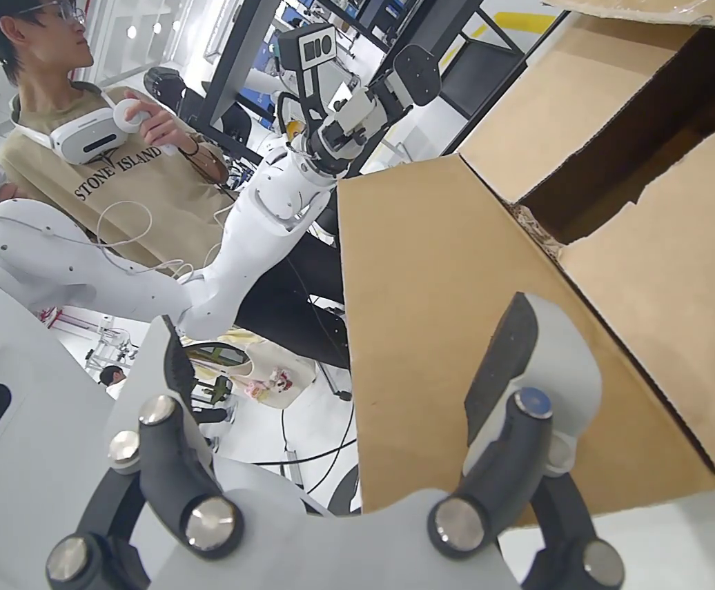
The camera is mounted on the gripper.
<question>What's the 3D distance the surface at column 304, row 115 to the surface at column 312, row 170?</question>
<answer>That's roughly 68mm.</answer>
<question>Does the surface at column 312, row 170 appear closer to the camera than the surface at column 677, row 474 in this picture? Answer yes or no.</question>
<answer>no</answer>
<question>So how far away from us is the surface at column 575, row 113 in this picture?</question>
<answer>Somewhere near 213mm.</answer>
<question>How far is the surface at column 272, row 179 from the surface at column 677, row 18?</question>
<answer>About 446mm apart.</answer>
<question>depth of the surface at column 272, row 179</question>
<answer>It's about 480mm away.</answer>
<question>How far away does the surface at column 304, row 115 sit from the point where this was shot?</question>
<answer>402mm from the camera.</answer>
